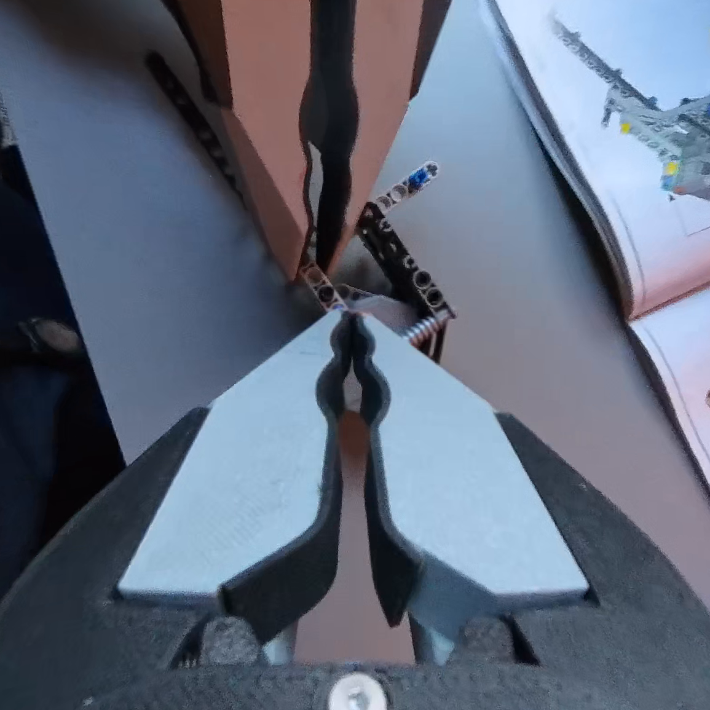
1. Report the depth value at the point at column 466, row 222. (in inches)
9.0in
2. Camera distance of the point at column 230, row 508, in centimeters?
7.5cm
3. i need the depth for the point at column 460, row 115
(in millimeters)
231mm
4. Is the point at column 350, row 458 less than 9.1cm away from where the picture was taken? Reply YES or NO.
NO
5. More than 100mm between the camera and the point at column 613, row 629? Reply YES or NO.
NO
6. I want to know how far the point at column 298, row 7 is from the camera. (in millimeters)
131mm
